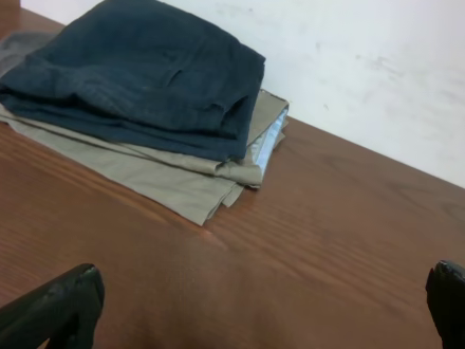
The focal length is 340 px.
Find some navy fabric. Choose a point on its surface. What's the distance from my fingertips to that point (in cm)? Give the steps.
Where the fingertips would meet: at (263, 280), depth ≈ 9.5 cm
Navy fabric: at (143, 78), depth ≈ 41.0 cm
Ahead = object depth − fingertip depth = 41.0 − 9.5 = 31.5 cm
Right of the fingertips ≈ -14.7 cm
Down from the fingertips ≈ -13.0 cm
Total distance = √(ahead² + right² + down²) = √(31.5² + (-14.7)² + (-13.0)²) = 37.1 cm
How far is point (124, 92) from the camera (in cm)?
37.9
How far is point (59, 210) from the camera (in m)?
0.29
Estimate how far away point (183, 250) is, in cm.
30.5
